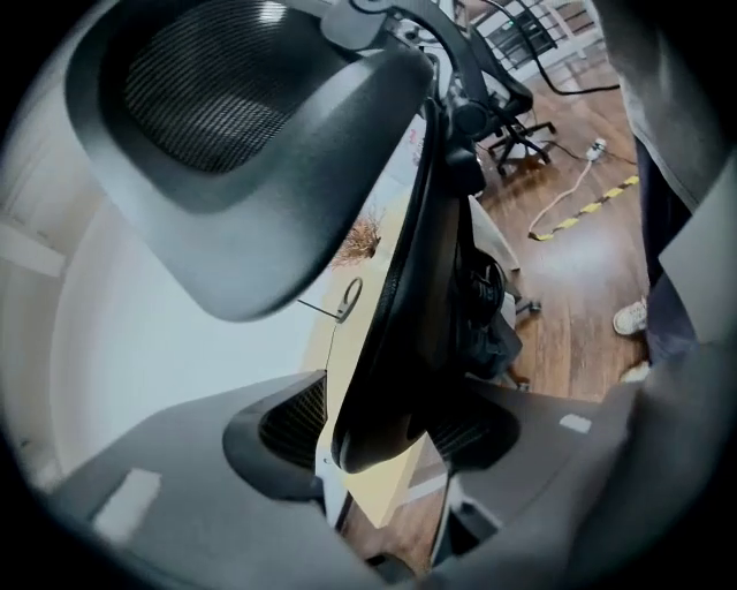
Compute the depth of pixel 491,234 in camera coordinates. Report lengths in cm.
65.6
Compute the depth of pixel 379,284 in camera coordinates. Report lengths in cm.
54.2
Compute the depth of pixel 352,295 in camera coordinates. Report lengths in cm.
67.3
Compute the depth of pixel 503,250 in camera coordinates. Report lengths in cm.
71.0
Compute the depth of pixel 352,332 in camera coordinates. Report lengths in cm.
57.1
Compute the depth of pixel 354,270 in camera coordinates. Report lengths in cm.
78.1
